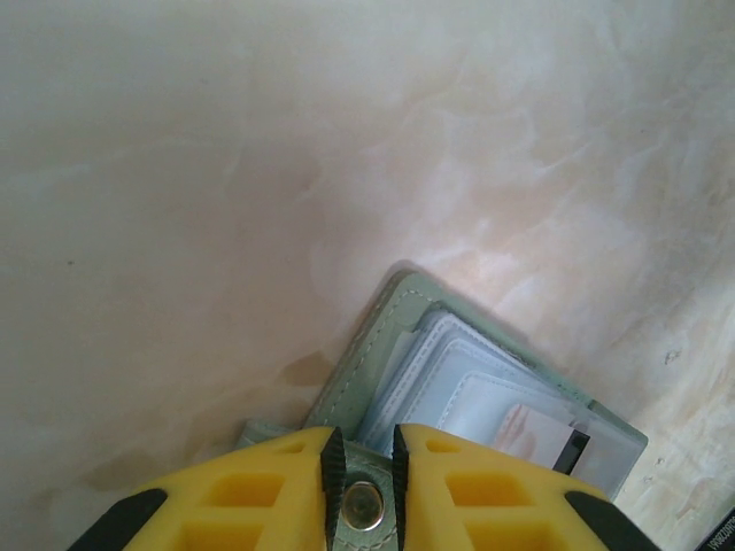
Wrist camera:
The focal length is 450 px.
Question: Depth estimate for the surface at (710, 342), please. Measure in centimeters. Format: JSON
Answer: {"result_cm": 21.5}

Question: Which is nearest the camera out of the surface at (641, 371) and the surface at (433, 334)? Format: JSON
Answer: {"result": "surface at (433, 334)"}

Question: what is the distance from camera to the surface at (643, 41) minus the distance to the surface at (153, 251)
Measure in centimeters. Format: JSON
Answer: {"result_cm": 4.9}

